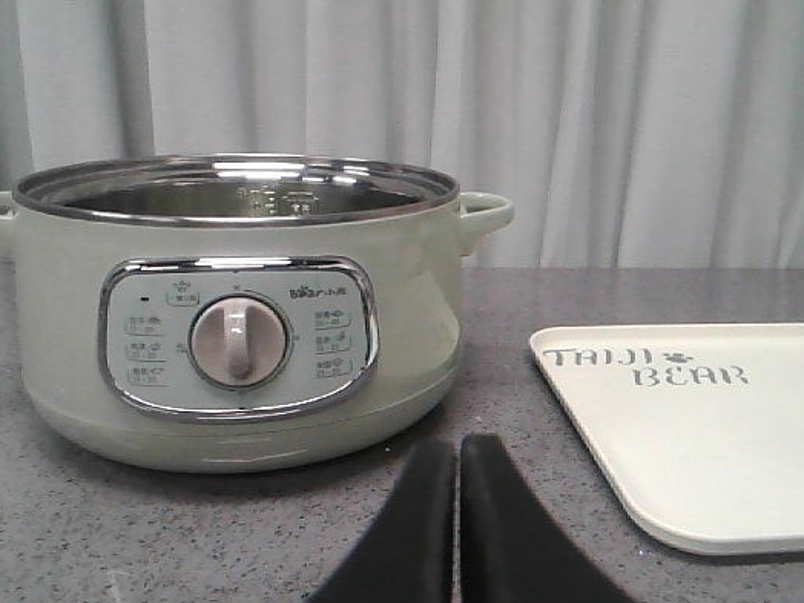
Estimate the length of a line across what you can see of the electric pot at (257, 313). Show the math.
Actual size ~ 22.3 cm
Edges: (17, 313), (459, 313)
Size in pixels = 459 - 17 = 442 px
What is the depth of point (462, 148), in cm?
76.6
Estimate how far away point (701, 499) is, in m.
0.37
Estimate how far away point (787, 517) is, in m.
0.35
